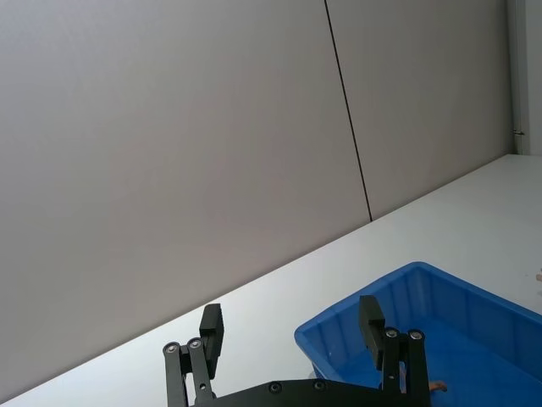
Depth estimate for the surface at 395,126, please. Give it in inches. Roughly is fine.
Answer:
The camera is 26 inches from the surface at 395,126.
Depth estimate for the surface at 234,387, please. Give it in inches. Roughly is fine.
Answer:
The camera is 15 inches from the surface at 234,387.
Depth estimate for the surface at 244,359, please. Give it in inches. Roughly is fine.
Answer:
The camera is 17 inches from the surface at 244,359.
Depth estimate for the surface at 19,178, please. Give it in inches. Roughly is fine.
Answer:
The camera is 18 inches from the surface at 19,178.
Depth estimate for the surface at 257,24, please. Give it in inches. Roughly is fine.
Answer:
The camera is 21 inches from the surface at 257,24.
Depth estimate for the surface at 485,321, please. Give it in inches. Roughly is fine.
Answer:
The camera is 13 inches from the surface at 485,321.
